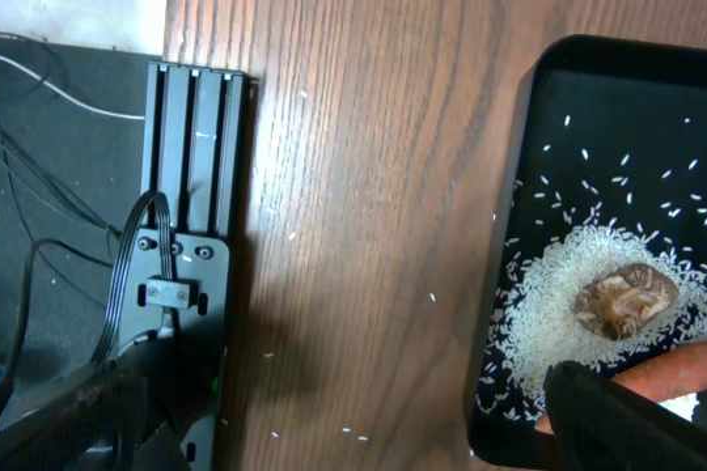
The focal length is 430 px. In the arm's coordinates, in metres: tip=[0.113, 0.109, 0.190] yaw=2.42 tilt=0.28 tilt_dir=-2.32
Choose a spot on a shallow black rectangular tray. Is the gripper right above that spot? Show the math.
Shallow black rectangular tray: pixel (661, 102)
Spot straight below the gripper: (343, 234)
Offset right in the picture: about 0.205 m
Offset up in the picture: about 0.089 m
Picture right, in the arm's axes = (cos(yaw), sin(yaw)) = (cos(2.42), sin(2.42)) = (-0.751, 0.661)
Picture up, in the arm's axes = (-sin(yaw), cos(yaw)) = (-0.661, -0.751)
Move = offset right * picture right + offset up * picture up = 0.205 * (-0.751, 0.661) + 0.089 * (-0.661, -0.751) = (-0.213, 0.069) m
New position = tip + move = (0.113, 0.109) + (-0.213, 0.069) = (-0.100, 0.178) m
Distance to move = sqrt((-0.213)^2 + 0.069^2) = 0.224 m
Lined up (within 0.02 m)? 0.224 >= 0.02, so no
